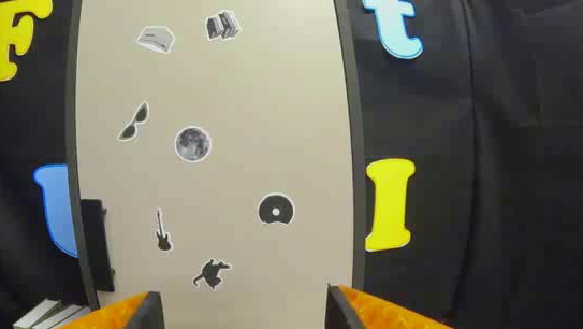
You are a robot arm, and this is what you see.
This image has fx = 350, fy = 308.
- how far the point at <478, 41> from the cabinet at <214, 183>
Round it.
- 109 cm
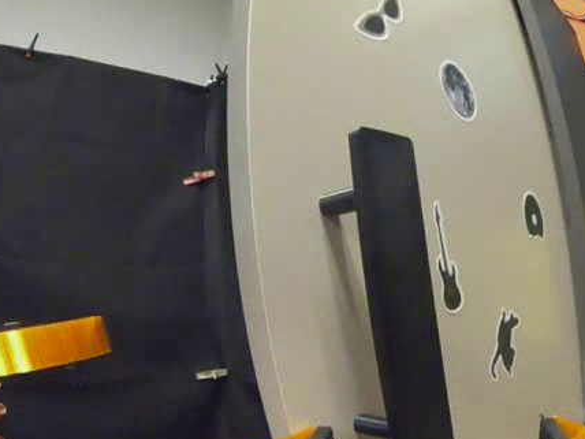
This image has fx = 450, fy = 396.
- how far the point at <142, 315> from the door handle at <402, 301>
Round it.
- 126 cm
